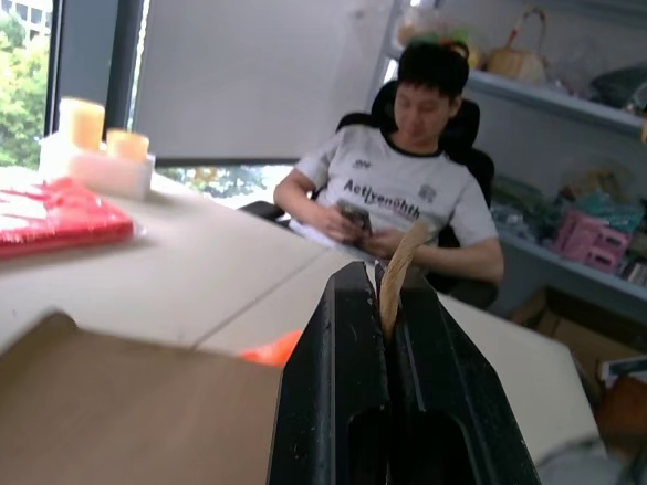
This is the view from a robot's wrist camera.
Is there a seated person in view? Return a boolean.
true
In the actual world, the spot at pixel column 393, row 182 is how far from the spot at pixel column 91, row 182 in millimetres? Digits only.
738
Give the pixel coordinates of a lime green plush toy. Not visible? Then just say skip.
skip
